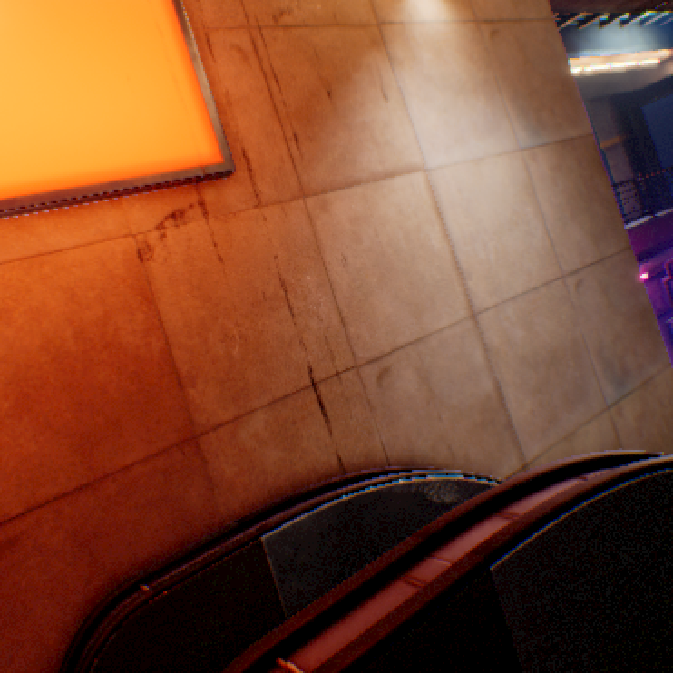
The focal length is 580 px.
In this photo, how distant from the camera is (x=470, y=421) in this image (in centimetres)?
558

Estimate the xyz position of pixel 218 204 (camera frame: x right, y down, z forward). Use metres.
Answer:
(-0.92, -1.03, 4.35)

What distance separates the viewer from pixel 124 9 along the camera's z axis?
3.85 metres

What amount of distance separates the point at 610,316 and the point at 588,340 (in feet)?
1.79

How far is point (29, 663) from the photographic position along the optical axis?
11.3 ft

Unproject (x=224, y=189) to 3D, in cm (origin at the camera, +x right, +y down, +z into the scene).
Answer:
(-88, -116, 439)

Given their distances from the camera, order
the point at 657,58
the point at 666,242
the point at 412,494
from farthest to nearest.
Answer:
the point at 657,58, the point at 666,242, the point at 412,494

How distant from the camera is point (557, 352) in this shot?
21.0 feet

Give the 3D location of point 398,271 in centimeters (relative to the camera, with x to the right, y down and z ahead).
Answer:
(55, -61, 529)

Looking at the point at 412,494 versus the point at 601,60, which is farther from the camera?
the point at 601,60

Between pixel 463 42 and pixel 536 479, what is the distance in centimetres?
515

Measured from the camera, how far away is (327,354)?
15.7ft

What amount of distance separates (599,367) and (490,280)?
1829mm

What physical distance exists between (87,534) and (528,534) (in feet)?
8.85

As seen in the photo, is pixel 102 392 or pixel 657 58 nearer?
pixel 102 392

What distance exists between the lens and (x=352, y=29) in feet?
17.3

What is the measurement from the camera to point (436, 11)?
5963 millimetres

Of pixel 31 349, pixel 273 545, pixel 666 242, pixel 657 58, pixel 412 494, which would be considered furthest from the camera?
pixel 657 58

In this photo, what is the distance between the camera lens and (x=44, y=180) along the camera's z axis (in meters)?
3.48

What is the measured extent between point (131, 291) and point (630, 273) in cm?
609

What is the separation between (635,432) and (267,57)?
5.72 m

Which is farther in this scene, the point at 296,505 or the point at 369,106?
the point at 369,106

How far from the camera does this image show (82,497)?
12.0 feet
